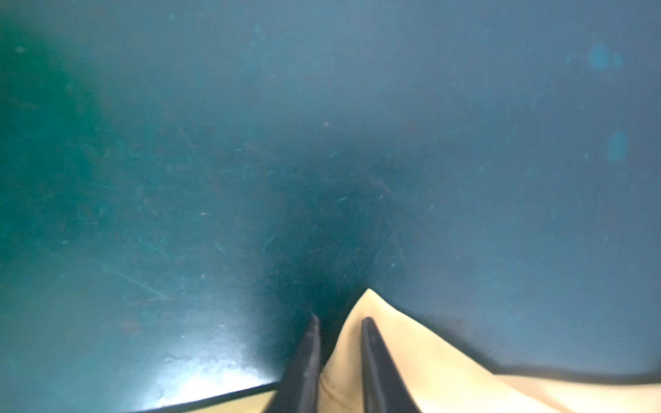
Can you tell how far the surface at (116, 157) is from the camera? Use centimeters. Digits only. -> 8.8
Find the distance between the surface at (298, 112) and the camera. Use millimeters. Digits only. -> 97
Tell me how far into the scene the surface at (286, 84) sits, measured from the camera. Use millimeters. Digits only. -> 97
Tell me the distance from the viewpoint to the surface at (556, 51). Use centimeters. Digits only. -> 11.4
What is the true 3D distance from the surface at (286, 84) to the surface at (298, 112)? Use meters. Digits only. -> 0.012
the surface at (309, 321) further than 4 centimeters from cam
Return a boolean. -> true
